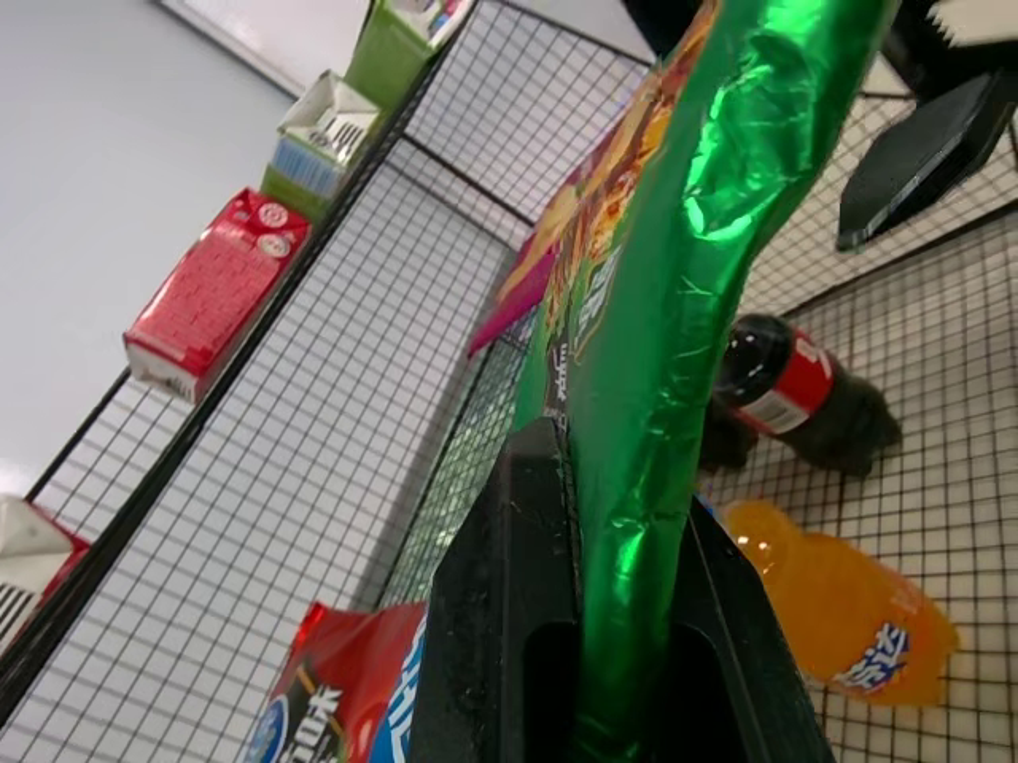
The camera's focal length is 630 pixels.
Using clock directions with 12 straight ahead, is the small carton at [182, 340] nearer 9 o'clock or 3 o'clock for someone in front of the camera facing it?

3 o'clock

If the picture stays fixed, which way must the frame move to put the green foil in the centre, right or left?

right

